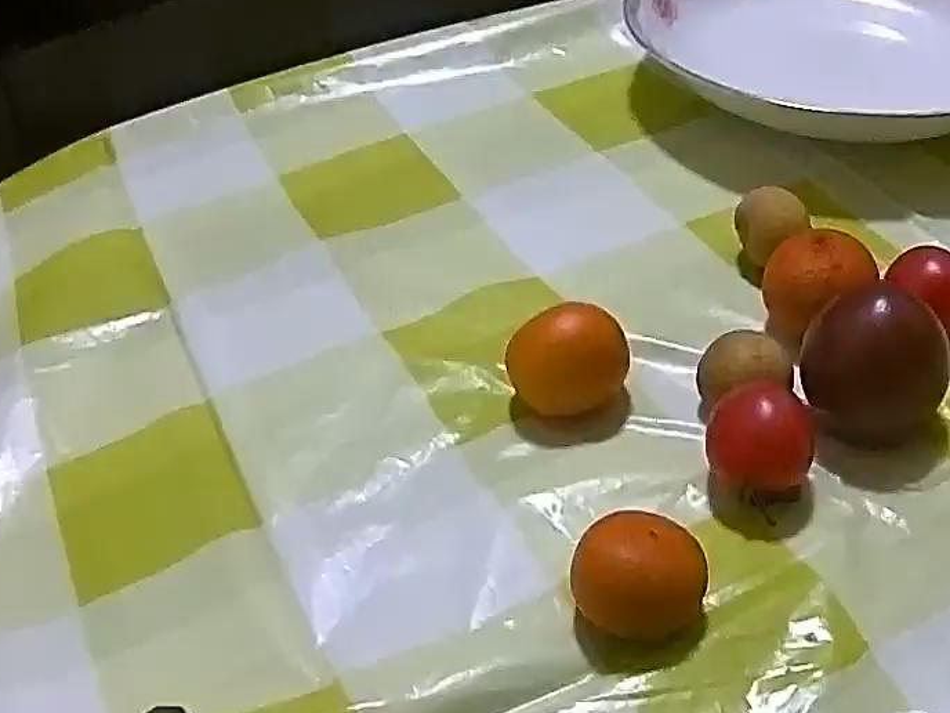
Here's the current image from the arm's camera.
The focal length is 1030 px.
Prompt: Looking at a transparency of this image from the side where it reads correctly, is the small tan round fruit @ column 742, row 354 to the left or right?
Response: right

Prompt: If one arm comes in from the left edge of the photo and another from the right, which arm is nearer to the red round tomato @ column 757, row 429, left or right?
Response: right

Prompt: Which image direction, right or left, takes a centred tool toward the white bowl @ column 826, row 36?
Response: right

